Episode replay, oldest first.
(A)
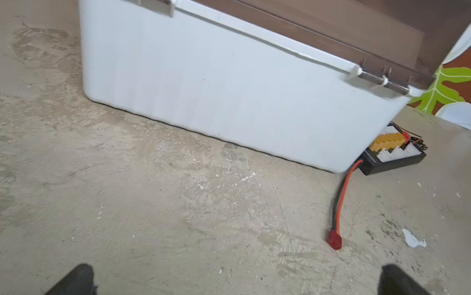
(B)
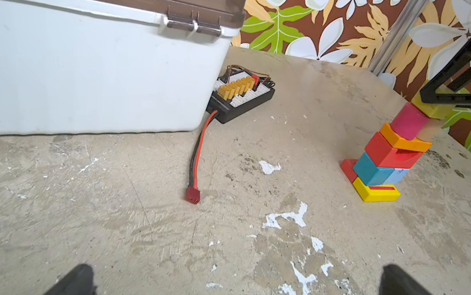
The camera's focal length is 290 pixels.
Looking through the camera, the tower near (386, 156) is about 0.350 meters away.
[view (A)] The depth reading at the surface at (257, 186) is 0.304 meters.
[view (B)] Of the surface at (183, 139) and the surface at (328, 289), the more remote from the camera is the surface at (183, 139).
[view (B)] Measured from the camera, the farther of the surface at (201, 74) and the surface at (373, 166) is the surface at (373, 166).
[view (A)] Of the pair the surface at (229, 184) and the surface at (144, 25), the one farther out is the surface at (229, 184).
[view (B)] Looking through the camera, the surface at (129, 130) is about 0.306 meters away.
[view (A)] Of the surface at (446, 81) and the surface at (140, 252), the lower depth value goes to the surface at (140, 252).
